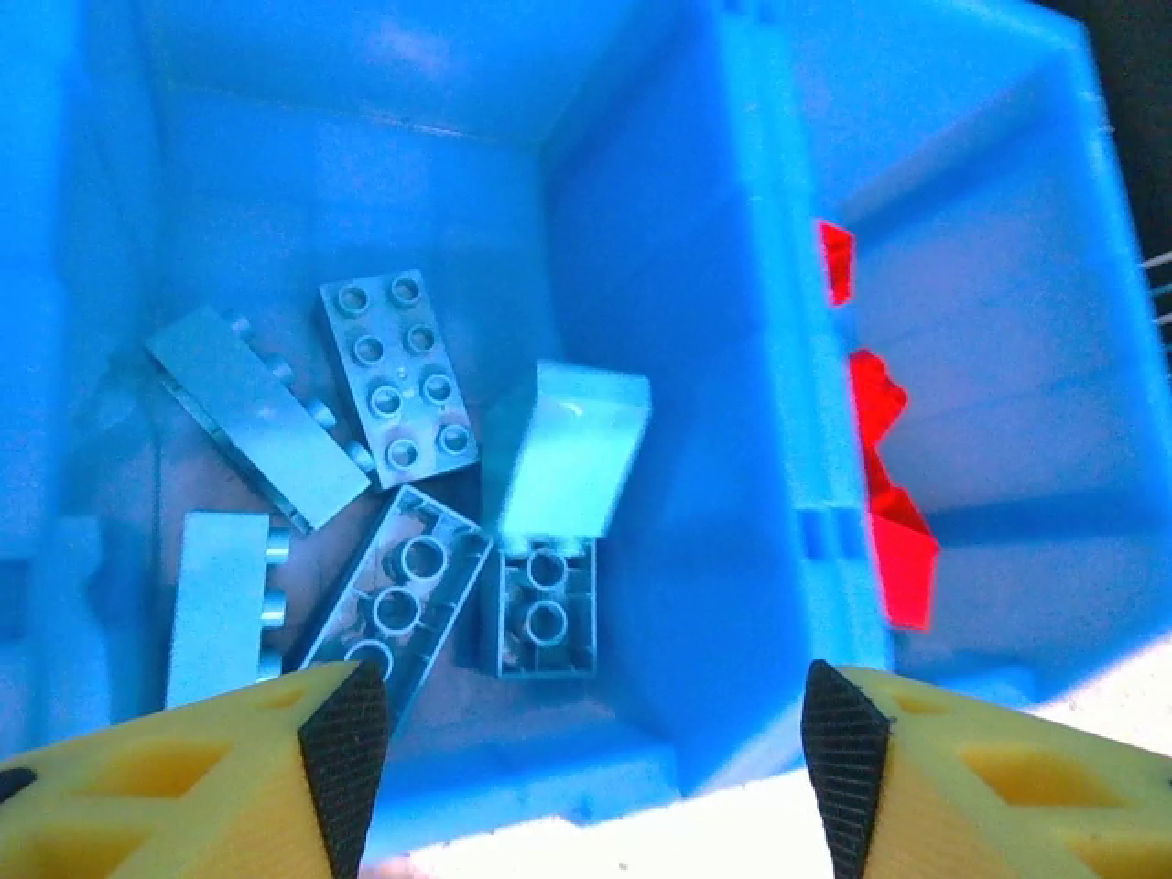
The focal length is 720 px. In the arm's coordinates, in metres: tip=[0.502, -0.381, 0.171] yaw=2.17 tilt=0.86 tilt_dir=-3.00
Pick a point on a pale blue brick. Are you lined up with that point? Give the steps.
Pale blue brick: at (574, 449)
Going straight down, the gripper lands at: (405, 667)
Gap right in the image: about 0.036 m
Gap up in the image: about 0.058 m
Image right, in the arm's axes = (cos(yaw), sin(yaw)) = (cos(2.17), sin(2.17)) = (-0.564, 0.826)
Image up, in the arm's axes = (-sin(yaw), cos(yaw)) = (-0.826, -0.564)
Move = gap right * image right + gap up * image up = 0.036 * (-0.564, 0.826) + 0.058 * (-0.826, -0.564) = (-0.068, -0.003) m
New position = tip + move = (0.502, -0.381) + (-0.068, -0.003) = (0.434, -0.384) m
Length of the move = sqrt((-0.068)^2 + (-0.003)^2) = 0.068 m
Lined up (within 0.02 m)? 0.068 >= 0.02, so no
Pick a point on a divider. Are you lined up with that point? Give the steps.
Divider: at (742, 348)
Going straight down, the gripper lands at: (405, 667)
Gap right in the image: about 0.060 m
Gap up in the image: about 0.075 m
Image right, in the arm's axes = (cos(yaw), sin(yaw)) = (cos(2.17), sin(2.17)) = (-0.564, 0.826)
Image up, in the arm's axes = (-sin(yaw), cos(yaw)) = (-0.826, -0.564)
Move = gap right * image right + gap up * image up = 0.060 * (-0.564, 0.826) + 0.075 * (-0.826, -0.564) = (-0.096, 0.007) m
New position = tip + move = (0.502, -0.381) + (-0.096, 0.007) = (0.406, -0.374) m
Length of the move = sqrt((-0.096)^2 + 0.007^2) = 0.096 m
Lined up (within 0.02 m)? 0.096 >= 0.02, so no
